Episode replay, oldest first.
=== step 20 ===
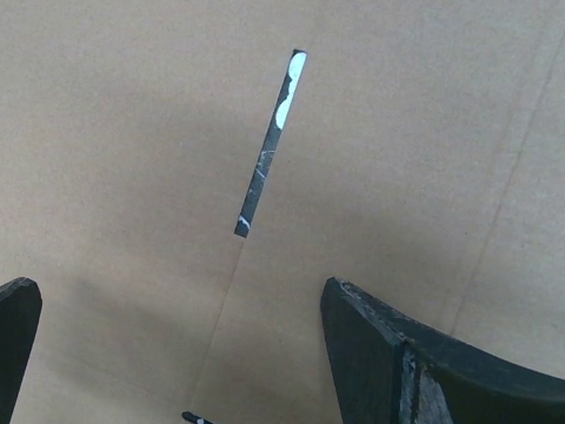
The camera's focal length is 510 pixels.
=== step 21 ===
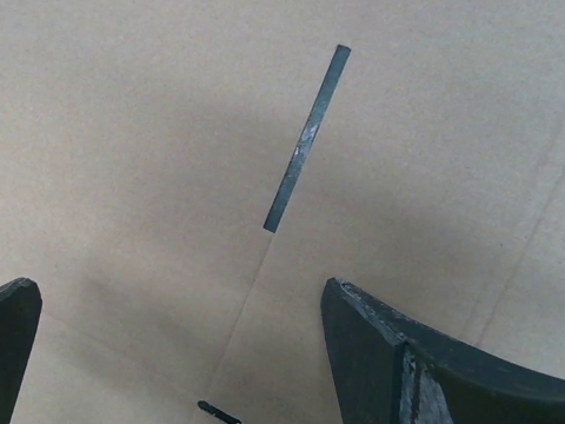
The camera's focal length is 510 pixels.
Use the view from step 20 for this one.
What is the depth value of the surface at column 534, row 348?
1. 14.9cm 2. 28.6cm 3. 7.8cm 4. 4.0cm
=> 1
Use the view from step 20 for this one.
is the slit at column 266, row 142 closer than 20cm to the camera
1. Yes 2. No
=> 1
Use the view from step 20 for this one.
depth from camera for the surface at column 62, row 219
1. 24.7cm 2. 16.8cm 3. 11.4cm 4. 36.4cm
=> 2
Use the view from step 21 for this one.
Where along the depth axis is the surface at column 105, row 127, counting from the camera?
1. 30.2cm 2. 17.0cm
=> 2
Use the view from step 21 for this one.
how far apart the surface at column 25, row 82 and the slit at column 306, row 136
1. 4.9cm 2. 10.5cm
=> 2
